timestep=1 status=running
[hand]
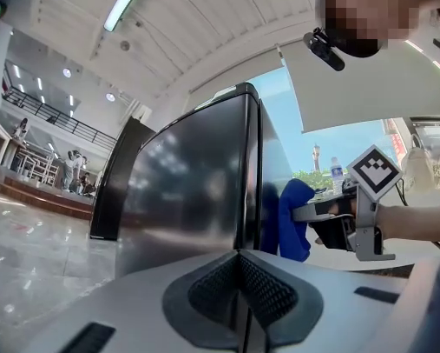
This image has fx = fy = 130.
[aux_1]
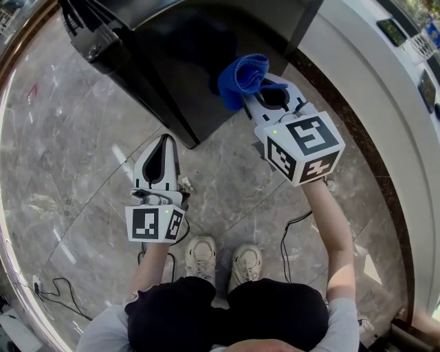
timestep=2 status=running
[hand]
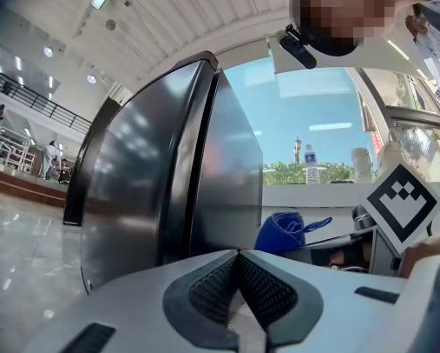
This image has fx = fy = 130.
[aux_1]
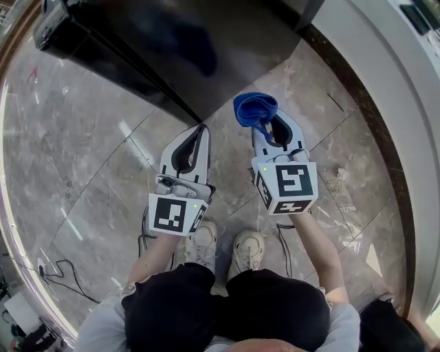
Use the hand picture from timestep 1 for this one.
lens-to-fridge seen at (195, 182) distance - 173 millimeters.
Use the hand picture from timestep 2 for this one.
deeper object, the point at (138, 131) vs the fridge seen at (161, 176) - The point at (138, 131).
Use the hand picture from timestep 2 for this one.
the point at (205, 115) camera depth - 167 millimeters.
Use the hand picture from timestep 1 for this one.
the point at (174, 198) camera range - 187 millimeters.
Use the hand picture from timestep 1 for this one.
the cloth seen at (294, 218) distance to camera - 201 millimeters.
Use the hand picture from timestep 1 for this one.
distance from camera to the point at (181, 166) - 203 millimeters.
